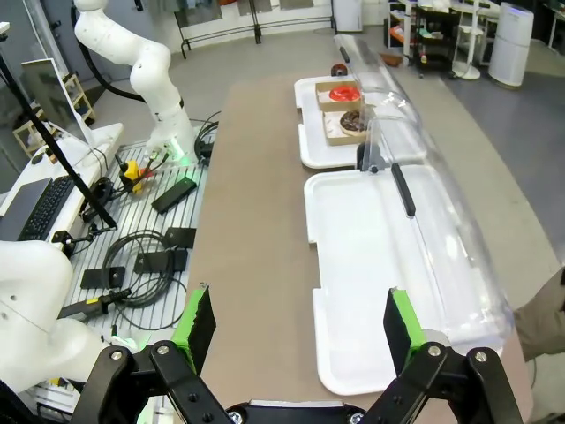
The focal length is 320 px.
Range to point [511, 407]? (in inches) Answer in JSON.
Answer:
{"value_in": 2.3}
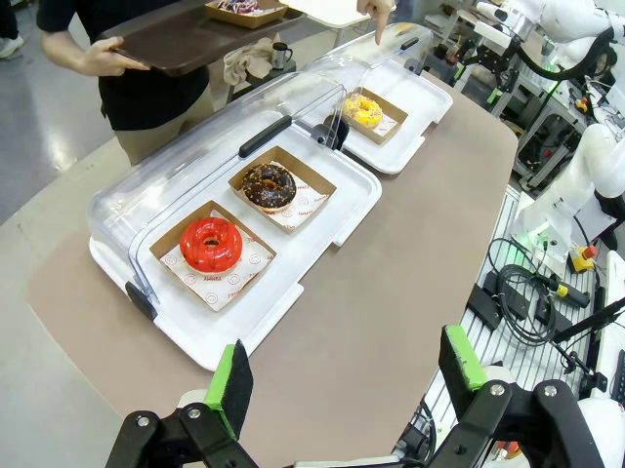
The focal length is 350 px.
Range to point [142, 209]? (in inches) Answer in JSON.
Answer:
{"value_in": 14.0}
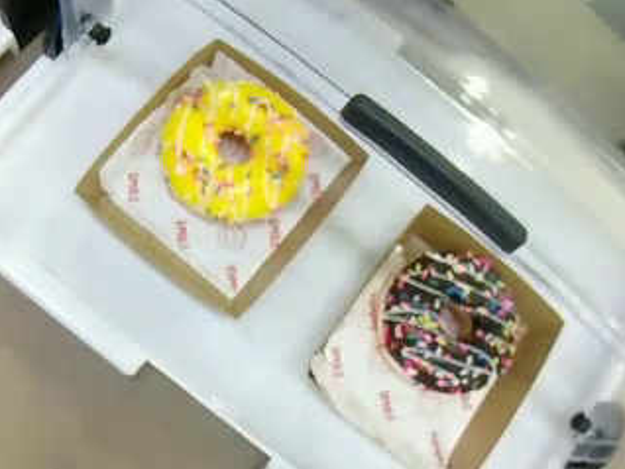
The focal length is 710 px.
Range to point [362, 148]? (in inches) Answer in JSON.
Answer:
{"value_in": 18.4}
